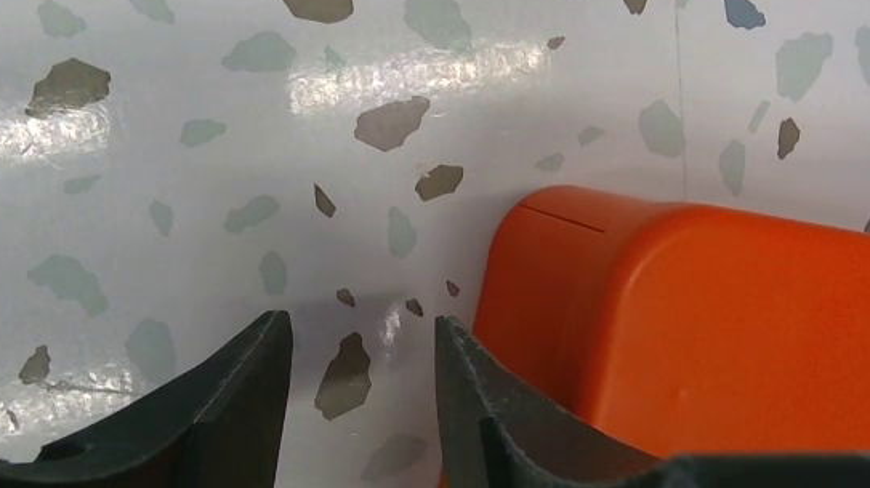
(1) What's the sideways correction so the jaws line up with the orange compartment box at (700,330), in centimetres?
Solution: right 6.9 cm
